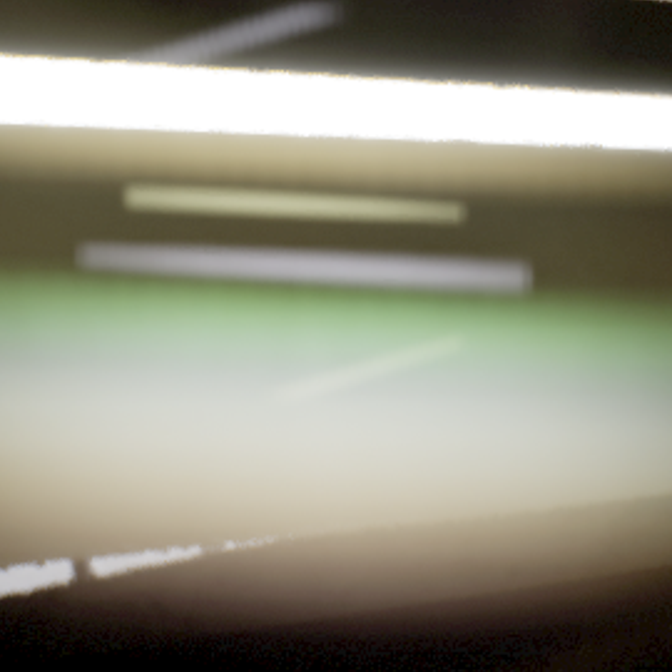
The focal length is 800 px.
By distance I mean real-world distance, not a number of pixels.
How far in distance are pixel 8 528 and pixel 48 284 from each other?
0.41 ft

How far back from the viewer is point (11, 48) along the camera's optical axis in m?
0.27

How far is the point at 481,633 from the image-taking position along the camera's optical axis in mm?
485

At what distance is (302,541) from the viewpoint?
44cm

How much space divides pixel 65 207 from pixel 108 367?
77 millimetres

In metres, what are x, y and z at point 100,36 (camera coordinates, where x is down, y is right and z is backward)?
(-0.11, -0.09, -0.28)

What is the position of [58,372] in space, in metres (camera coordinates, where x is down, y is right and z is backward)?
(0.01, -0.12, -0.35)

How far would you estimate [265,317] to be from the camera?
0.37m

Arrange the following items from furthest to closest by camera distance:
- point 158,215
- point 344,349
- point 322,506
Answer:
point 322,506, point 344,349, point 158,215

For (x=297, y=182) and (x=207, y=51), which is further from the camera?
(x=297, y=182)

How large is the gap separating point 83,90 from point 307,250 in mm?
124

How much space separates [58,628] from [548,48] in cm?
37

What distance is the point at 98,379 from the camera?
1.16 ft

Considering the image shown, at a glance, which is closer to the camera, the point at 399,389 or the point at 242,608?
the point at 399,389

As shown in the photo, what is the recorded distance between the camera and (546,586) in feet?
1.73

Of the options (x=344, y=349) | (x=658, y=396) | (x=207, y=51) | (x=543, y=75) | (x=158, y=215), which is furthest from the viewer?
(x=658, y=396)

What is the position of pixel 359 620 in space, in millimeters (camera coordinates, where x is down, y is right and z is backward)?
(158, 12, -479)

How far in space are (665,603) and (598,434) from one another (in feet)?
0.43

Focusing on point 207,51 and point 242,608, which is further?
point 242,608

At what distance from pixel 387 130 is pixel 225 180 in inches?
2.8

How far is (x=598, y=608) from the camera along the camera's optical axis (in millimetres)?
517

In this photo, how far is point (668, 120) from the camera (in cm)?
36

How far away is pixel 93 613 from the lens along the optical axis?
16.5 inches
